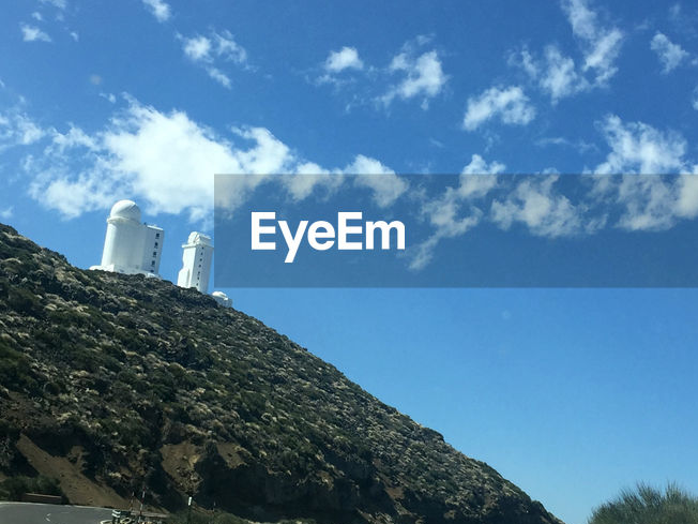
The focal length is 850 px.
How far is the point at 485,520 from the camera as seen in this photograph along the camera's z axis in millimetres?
73885

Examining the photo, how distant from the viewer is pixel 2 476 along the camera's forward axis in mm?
48680

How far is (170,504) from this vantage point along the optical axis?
2180 inches

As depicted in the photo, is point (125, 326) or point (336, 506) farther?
point (125, 326)

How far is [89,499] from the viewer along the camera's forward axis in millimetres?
52555

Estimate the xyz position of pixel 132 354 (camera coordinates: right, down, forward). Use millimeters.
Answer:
(-17001, 7256, 69684)

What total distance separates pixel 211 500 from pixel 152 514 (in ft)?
41.8

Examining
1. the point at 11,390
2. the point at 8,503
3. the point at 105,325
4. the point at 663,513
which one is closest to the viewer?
the point at 663,513

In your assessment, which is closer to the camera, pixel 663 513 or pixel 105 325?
pixel 663 513

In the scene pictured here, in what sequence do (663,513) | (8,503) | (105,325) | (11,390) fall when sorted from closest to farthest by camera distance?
(663,513), (8,503), (11,390), (105,325)

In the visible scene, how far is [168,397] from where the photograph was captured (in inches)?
2533

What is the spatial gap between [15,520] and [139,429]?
87.5ft

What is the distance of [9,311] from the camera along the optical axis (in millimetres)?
65084

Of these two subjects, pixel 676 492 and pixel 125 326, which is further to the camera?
pixel 125 326

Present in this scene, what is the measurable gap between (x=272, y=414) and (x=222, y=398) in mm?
5168

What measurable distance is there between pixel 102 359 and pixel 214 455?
501 inches

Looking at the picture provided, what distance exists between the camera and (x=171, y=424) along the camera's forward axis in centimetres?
6098

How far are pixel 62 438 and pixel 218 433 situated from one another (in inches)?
437

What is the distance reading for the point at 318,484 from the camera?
6193cm

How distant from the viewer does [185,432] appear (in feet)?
199

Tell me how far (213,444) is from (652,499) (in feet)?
147

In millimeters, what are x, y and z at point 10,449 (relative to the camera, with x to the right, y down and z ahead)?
(-18974, 10538, 50422)

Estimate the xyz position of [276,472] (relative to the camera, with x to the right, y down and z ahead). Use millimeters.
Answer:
(-4899, 14622, 60806)
